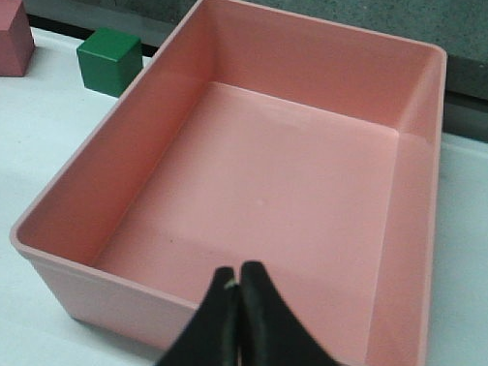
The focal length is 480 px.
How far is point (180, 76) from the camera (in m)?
0.46
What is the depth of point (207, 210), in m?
0.42
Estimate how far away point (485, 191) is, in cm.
46.9
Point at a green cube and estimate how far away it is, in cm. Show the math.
Location: (110, 53)
Edge pixels: (100, 91), (116, 31)
Apparent size = √((116 - 100)² + (91 - 31)²) = 62 px
True size ≈ 6.6 cm
Distance from the camera = focal length × true size / apparent size = 480 × 6.6 / 62 = 51.1 cm
